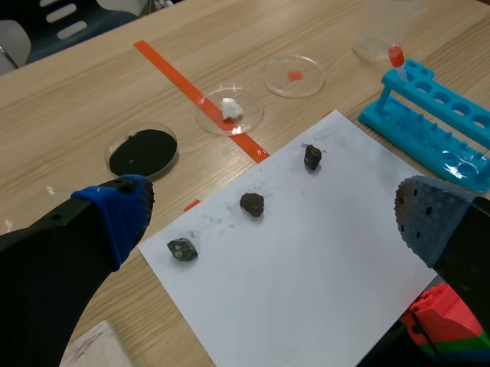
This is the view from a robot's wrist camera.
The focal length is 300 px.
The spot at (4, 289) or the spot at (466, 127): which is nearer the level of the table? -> It's the spot at (466, 127).
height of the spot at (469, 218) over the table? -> Its height is 21.9 centimeters.
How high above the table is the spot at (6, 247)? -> Its height is 23.5 centimeters.
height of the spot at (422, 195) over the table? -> It's 20.7 centimeters up.
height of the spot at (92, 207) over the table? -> It's 21.6 centimeters up.
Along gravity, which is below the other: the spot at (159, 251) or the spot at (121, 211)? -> The spot at (159, 251) is lower.
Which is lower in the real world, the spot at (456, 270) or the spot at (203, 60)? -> The spot at (203, 60) is lower.
